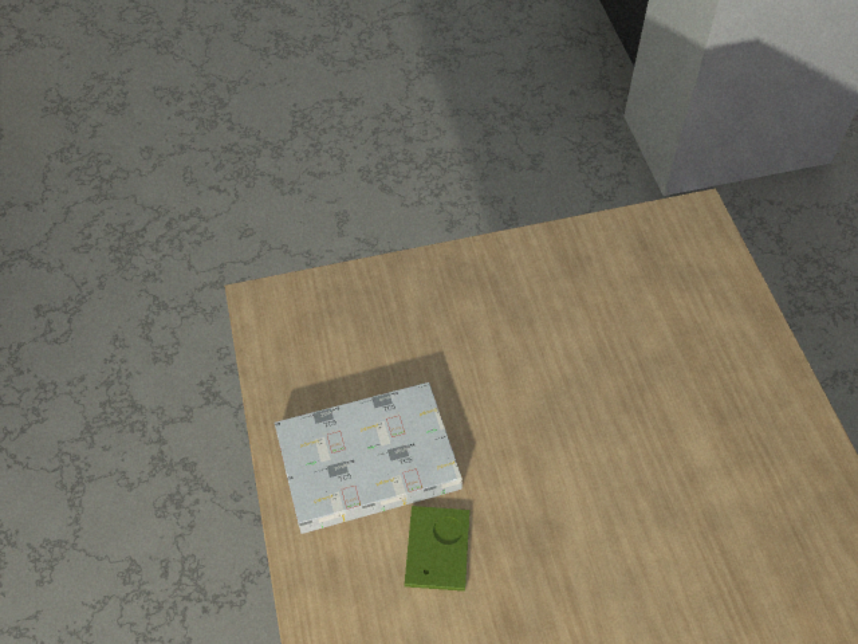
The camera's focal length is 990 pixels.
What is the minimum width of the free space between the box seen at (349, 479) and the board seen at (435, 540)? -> 6 mm
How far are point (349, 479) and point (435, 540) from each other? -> 111 mm
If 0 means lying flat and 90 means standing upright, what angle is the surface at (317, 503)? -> 0 degrees
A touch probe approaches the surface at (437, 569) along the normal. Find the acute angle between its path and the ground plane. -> 90 degrees
